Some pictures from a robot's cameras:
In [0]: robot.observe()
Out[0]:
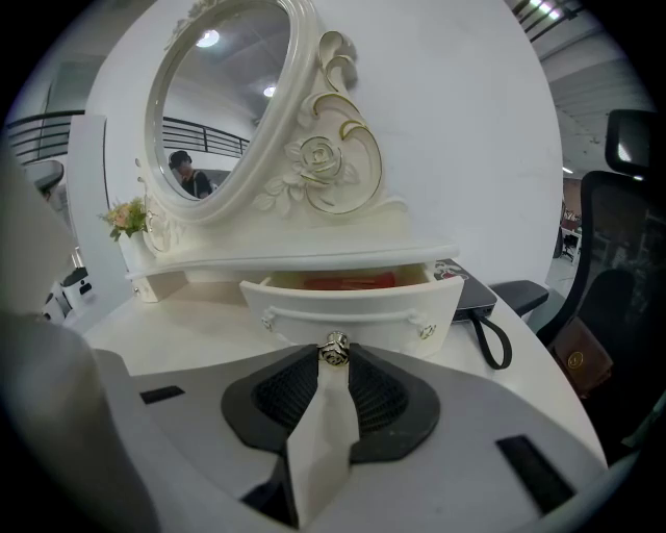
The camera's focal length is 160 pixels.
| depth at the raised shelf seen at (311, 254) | 11.8cm |
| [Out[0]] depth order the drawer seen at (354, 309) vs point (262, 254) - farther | point (262, 254) |
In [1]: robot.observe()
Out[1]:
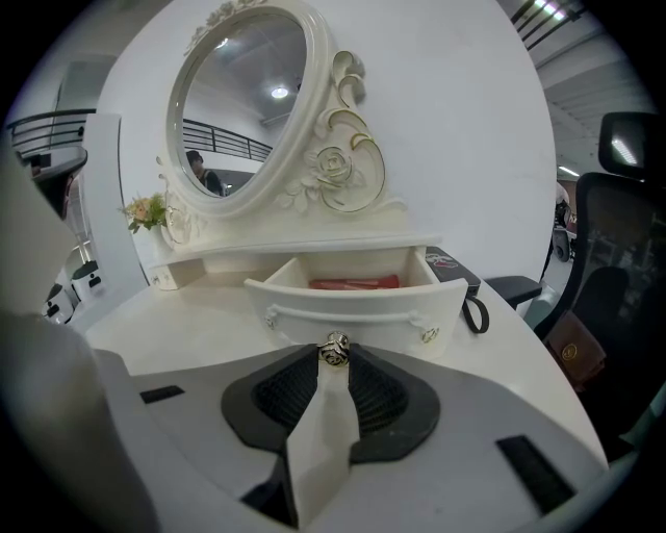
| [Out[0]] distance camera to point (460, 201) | 20.7cm |
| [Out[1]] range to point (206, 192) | 33.0cm |
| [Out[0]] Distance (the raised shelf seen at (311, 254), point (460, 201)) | 26.0cm |
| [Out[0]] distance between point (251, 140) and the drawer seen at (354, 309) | 27.2cm |
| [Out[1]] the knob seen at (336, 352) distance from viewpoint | 10.2cm |
